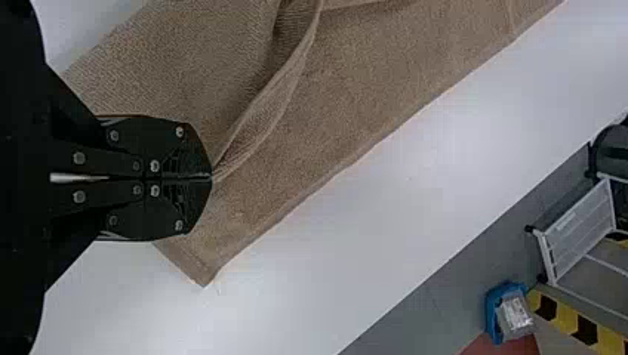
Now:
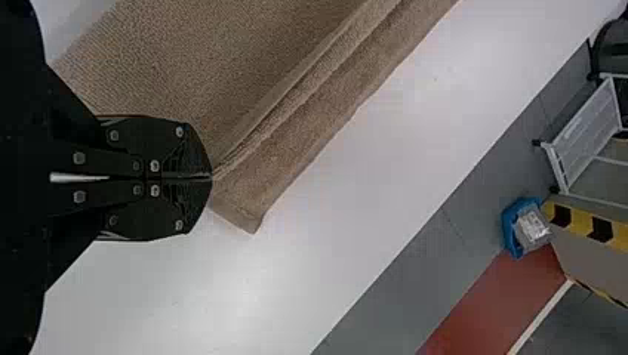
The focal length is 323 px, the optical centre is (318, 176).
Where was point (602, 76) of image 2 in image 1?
[599, 175]
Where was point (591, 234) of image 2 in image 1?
[576, 334]
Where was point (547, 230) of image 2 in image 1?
[530, 320]
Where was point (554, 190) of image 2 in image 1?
[542, 279]
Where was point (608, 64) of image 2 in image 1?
[605, 165]
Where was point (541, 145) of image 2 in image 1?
[533, 232]
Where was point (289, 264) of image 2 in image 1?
[236, 326]
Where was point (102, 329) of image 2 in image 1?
out of view
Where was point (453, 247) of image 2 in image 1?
[432, 320]
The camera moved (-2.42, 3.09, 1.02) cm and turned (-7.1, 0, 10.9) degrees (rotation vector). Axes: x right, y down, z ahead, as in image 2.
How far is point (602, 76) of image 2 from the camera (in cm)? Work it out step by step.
Match in image 1: (599, 175)
Lens distortion: small
With the camera's turn undone = (599, 175) rotated by (7.1, 0, -10.9) degrees = (595, 81)
Disparity in x = 595 - 602 = -7 px, too small to triangulate
Estimated depth ≈ 175.3 cm
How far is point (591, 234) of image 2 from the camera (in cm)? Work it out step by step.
Match in image 1: (576, 334)
Lens distortion: small
With the camera's turn undone = (576, 334) rotated by (7.1, 0, -10.9) degrees = (586, 239)
Disparity in x = 586 - 591 = -5 px, too small to triangulate
Estimated depth ≈ 167.9 cm
